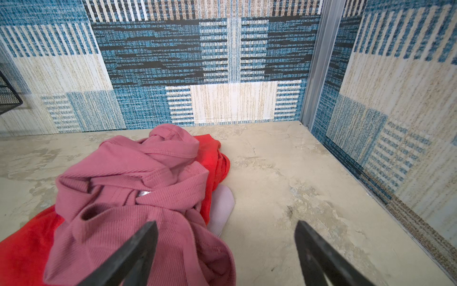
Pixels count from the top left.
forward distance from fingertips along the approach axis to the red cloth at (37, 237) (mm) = 39
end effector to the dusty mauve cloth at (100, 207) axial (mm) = 45
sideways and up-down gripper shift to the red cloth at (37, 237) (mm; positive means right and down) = -180, 60
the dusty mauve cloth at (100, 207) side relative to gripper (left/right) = left
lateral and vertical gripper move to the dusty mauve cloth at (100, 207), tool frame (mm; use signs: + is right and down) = -113, 30
